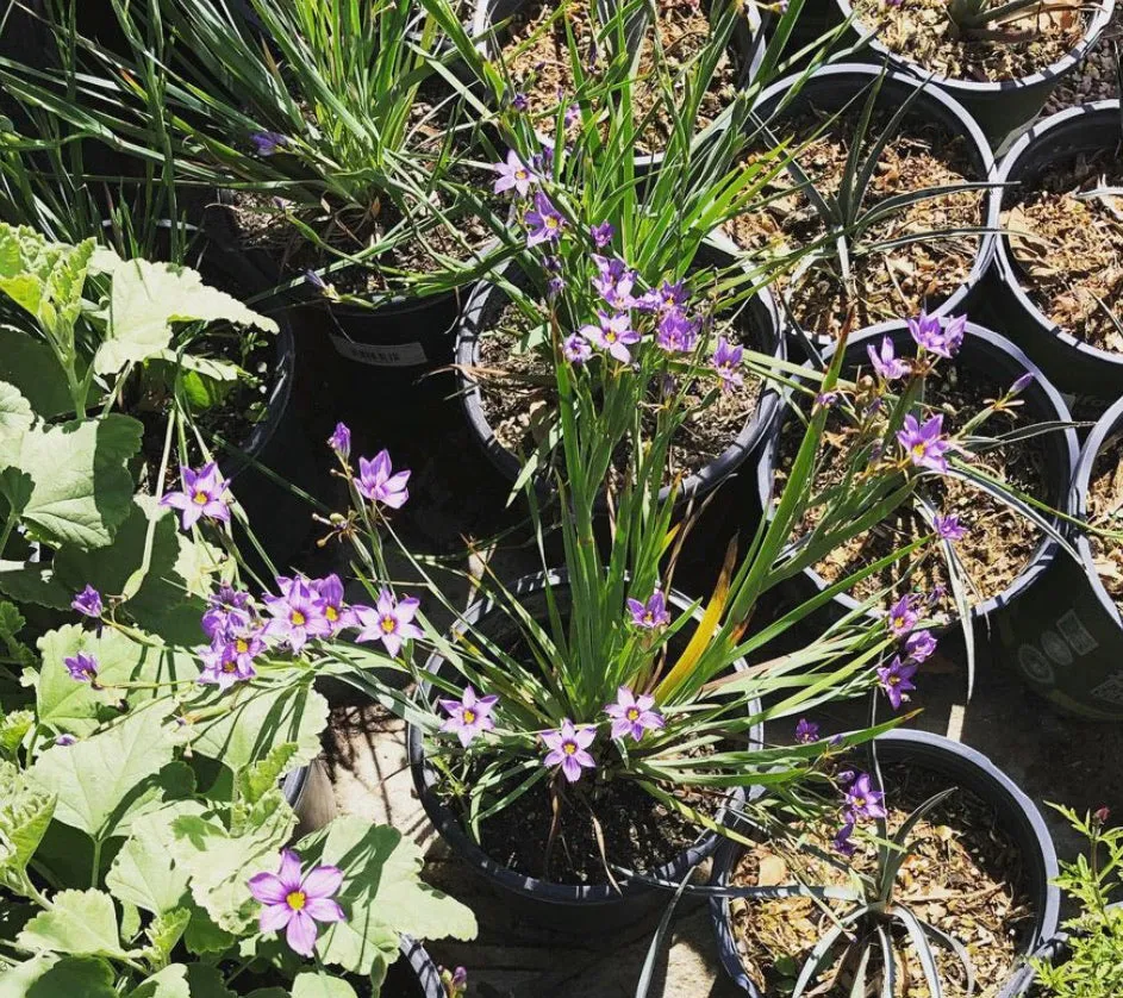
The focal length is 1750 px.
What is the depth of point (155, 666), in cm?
74.9
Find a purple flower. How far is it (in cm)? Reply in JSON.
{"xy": [298, 900], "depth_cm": 63.5}
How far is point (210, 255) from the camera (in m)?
0.959
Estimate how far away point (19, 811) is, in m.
0.654
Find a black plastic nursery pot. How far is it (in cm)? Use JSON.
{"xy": [523, 885], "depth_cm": 80.8}
